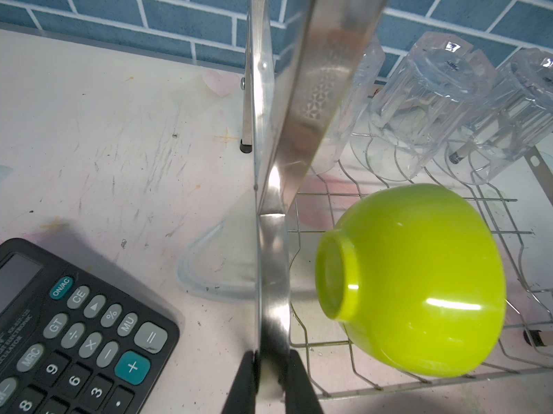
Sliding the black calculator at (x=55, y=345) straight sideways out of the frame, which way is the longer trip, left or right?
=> right
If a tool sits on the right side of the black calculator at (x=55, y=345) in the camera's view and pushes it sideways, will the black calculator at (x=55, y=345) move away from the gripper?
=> yes
